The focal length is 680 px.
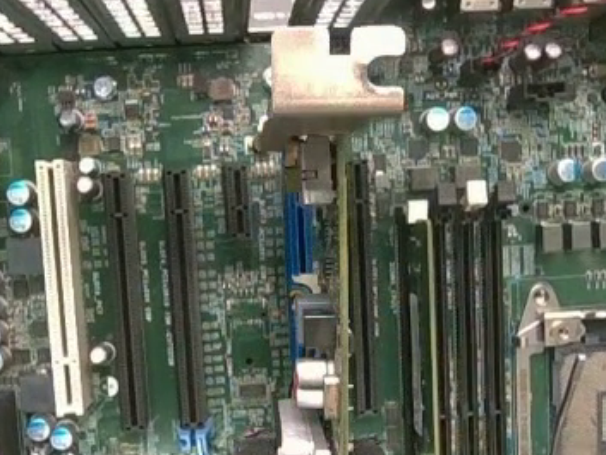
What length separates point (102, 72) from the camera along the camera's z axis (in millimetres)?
232

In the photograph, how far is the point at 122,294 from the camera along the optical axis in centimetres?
23.2

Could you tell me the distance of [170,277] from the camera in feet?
0.77

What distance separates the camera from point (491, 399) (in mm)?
247

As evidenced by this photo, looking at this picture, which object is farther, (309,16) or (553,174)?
(553,174)

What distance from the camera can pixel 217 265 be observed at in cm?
23.8

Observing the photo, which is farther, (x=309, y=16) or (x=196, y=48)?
(x=196, y=48)

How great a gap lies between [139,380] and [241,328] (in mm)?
40

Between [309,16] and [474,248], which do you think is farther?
[474,248]

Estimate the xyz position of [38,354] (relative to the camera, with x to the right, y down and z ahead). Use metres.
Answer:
(-0.093, 0.045, 0.232)

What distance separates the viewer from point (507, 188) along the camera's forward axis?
0.748 feet

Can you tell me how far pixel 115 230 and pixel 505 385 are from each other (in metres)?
0.15

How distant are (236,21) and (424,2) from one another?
0.06 meters

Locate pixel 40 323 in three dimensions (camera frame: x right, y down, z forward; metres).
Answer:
(-0.092, 0.034, 0.232)

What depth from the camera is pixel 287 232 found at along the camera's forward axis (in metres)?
0.23

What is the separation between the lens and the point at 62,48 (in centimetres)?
22.8

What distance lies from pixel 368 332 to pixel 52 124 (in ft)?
0.43

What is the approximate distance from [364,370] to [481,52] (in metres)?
0.12

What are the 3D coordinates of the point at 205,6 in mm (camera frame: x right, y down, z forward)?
(-28, -63, 194)

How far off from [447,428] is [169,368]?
103 mm

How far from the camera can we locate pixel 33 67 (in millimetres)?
229
